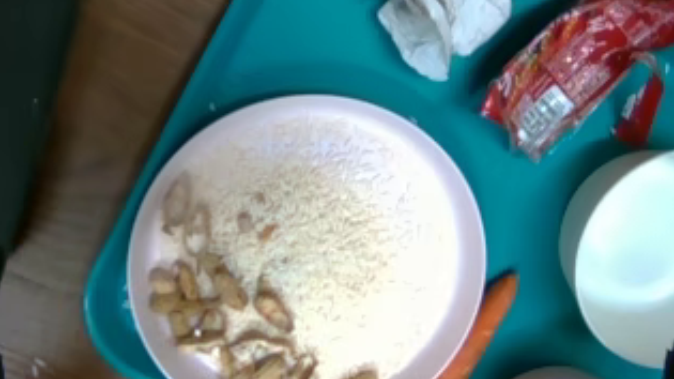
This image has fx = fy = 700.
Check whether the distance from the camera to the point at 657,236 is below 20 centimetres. no
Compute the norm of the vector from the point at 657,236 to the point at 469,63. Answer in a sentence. The 3D distance between the point at 657,236 and the point at 469,63 comes to 14.7 centimetres.
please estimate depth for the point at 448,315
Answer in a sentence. The picture puts the point at 448,315 at a depth of 39.0 centimetres.
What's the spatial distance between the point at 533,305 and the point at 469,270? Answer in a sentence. The direct distance between the point at 533,305 and the point at 469,270 works out to 5.6 centimetres.
